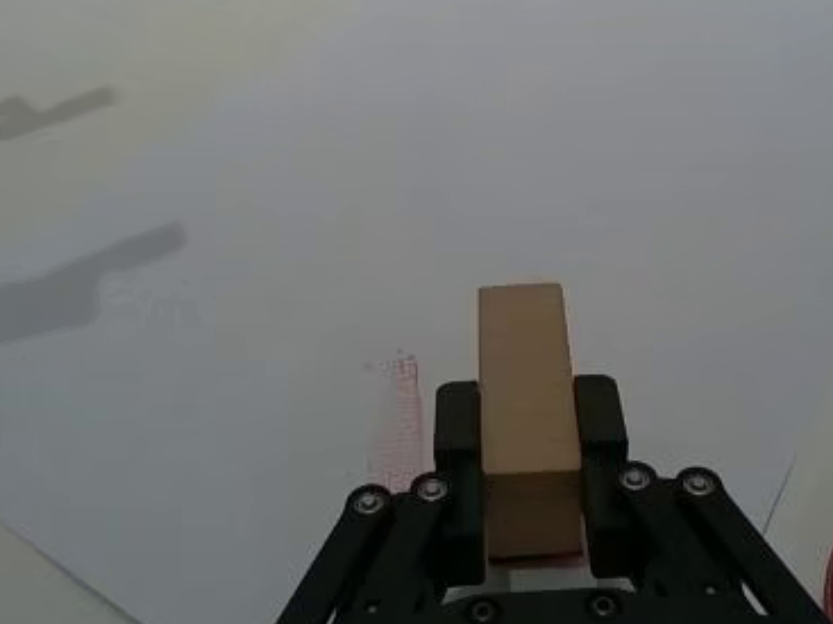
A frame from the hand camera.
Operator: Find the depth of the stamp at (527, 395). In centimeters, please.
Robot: I'd say 16.9cm.
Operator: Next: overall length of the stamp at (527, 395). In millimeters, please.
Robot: It comes to about 54mm.
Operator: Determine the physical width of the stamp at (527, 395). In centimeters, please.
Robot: It's about 1.8cm across.
